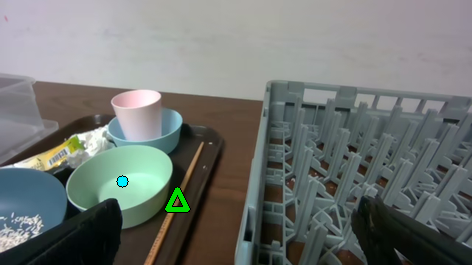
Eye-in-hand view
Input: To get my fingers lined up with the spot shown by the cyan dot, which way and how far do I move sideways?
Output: 157 mm to the left
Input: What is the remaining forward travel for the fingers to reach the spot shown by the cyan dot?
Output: 201 mm
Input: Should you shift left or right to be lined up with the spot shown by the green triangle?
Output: left
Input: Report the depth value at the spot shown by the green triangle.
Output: 311 mm
